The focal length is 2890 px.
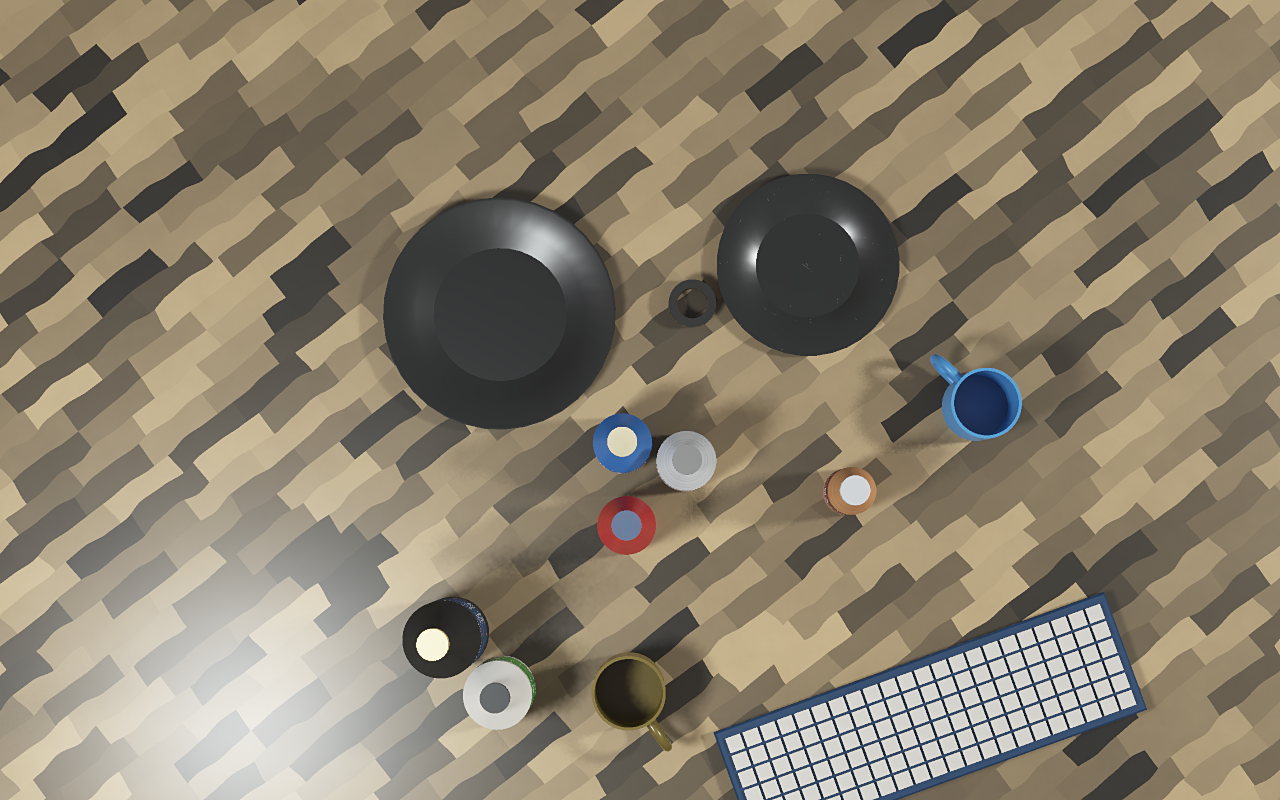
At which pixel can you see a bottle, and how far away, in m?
(686, 461), 2.901 m

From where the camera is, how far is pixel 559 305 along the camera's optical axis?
3.041 meters

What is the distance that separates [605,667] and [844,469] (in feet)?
1.036

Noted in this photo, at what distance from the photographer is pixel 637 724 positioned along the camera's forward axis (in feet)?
9.744

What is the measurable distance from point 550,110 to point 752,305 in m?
0.297

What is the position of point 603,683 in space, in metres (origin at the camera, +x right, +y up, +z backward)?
(-0.038, -0.297, -3.024)

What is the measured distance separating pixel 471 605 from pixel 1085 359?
2.277ft

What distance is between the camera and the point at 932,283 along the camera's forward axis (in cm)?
304.6

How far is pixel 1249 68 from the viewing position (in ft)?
10.026

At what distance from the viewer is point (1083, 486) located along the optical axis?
3037mm

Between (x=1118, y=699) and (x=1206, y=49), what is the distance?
691mm

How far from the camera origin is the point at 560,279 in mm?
3041

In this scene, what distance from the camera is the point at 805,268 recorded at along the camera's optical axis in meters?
3.043

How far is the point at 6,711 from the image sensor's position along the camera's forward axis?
9.932 ft

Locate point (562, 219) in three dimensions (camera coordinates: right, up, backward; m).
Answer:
(-0.081, 0.189, -3.028)
